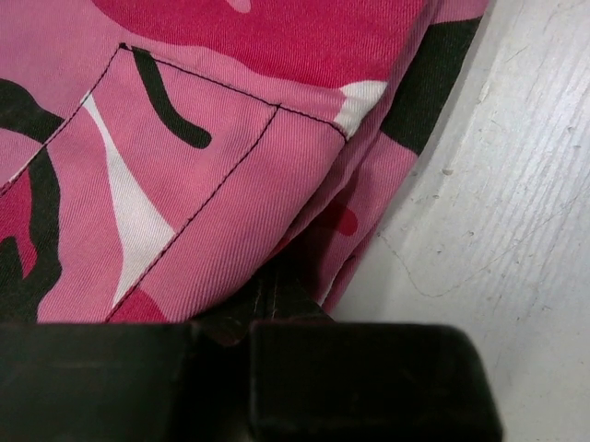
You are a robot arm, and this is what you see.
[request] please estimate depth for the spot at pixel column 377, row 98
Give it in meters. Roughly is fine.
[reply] 0.11 meters
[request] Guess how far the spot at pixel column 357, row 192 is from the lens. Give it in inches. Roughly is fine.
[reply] 5 inches
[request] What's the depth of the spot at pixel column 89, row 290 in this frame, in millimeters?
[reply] 105 millimeters
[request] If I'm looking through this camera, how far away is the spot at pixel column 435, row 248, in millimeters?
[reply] 134 millimeters
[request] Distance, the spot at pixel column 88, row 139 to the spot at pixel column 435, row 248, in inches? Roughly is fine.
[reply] 5 inches
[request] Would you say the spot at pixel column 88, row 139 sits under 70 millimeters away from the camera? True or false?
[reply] false
